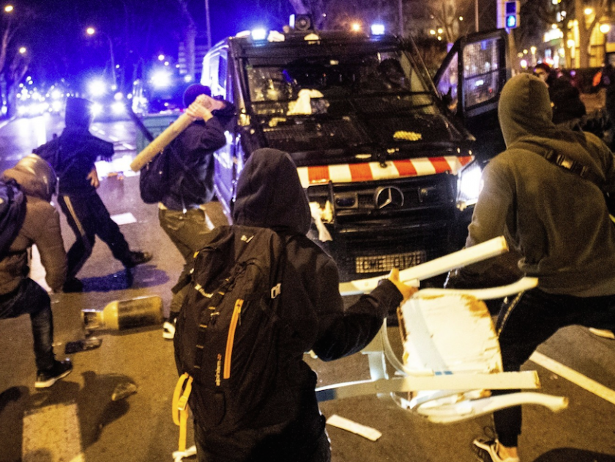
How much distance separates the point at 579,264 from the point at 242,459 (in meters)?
1.74

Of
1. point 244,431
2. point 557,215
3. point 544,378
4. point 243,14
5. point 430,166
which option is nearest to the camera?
point 244,431

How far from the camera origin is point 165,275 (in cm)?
720

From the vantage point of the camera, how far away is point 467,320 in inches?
94.6

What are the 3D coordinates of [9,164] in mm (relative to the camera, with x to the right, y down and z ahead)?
(-8939, -1995, 19861)

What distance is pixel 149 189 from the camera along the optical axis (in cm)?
552

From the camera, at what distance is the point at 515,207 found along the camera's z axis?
113 inches

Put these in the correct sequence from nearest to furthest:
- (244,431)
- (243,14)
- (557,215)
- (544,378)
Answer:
1. (244,431)
2. (557,215)
3. (544,378)
4. (243,14)

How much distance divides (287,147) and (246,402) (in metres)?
3.80

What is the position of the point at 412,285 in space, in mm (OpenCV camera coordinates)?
(409, 212, 2477)

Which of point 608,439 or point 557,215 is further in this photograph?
point 608,439

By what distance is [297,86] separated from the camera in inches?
257

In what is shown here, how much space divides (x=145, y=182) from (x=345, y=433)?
114 inches

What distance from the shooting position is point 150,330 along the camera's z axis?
5.64 metres

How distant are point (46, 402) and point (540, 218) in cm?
348

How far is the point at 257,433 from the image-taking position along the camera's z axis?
80.6 inches

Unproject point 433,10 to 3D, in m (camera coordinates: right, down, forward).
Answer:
(9.19, -16.11, 46.56)

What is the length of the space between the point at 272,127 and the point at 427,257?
1867mm

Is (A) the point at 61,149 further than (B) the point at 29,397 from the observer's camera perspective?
Yes

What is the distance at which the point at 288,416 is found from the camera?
2.07 metres

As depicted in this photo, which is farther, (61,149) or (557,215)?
(61,149)

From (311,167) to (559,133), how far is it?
2.75m

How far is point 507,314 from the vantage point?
3050 millimetres
